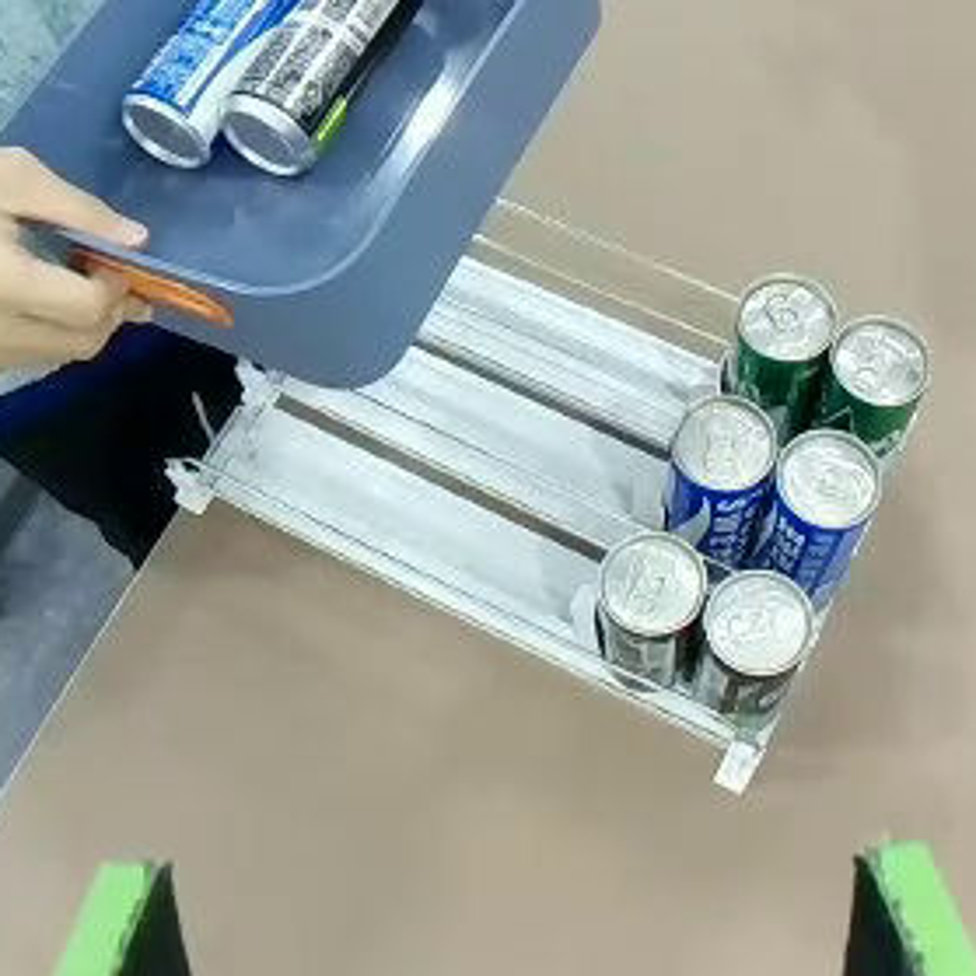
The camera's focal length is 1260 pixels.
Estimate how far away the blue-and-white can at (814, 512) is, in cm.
60.3
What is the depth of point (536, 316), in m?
0.79
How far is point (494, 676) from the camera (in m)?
0.70
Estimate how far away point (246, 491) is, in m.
0.75
